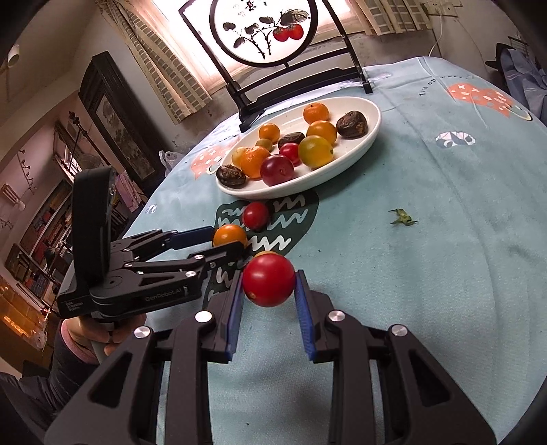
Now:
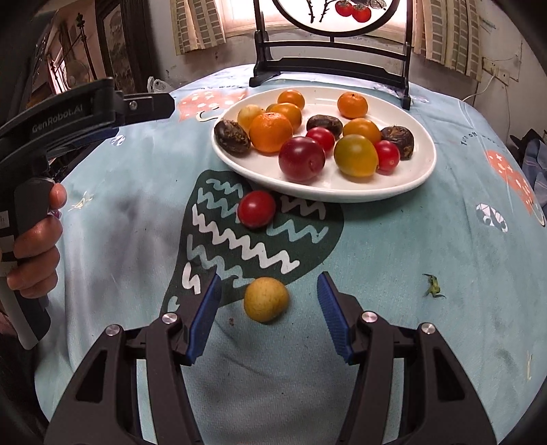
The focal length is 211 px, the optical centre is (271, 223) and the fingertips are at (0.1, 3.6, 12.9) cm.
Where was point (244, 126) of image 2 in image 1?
[237, 165]
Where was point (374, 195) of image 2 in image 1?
[334, 171]
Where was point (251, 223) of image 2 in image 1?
[254, 225]
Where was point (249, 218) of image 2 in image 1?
[251, 223]
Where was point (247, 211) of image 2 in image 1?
[248, 218]
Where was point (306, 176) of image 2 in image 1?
[282, 180]
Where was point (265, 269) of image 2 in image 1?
[269, 251]
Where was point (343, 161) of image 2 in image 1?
[305, 159]
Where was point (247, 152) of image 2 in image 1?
[245, 182]
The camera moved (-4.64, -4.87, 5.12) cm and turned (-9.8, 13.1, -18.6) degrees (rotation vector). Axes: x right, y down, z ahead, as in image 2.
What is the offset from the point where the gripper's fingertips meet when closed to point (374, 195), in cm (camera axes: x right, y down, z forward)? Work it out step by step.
Same point in image 1: (334, 171)
Lens distortion: too large to triangulate
Depth by eye: about 13.2 cm
Right of the camera: about 7.2 cm
Down from the camera: about -1.9 cm
Offset = (right, down, depth) - fingertips = (7.2, -1.9, 13.2) - (0.1, 3.6, 12.9) = (7.1, -5.5, 0.3) cm
If I closed now, would that point be between the fingertips? no
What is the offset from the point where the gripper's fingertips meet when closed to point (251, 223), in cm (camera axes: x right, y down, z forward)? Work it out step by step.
Same point in image 1: (254, 225)
Lens distortion: small
Corrected for the turn = (254, 225) rotated by (9.8, -13.1, 18.6) degrees = (210, 174)
Disparity in y = 174 - 223 = -49 px
Pixels from centre = 174 - 223 = -49 px
Depth = (focal length * move down - pixels from centre * move ahead) / disparity = (211 * (-4.87) - (-49) * 5.12) / (-49) = (-1027.57 - (-250.88)) / (-49) = -776.69 / (-49) = 15.9 cm
Right of the camera = (x - centre x) * depth / focal length = (251 - 271) * 15.9 / 211 = -1.5 cm
Down from the camera = (y - centre y) * depth / focal length = (223 - 223) * 15.9 / 211 = 0.0 cm
Offset = (right, down, depth) - fingertips = (-1.5, 0.0, 15.9) - (0.1, 3.6, 12.9) = (-1.6, -3.6, 3.0) cm
If I closed now, would that point be between the fingertips? no
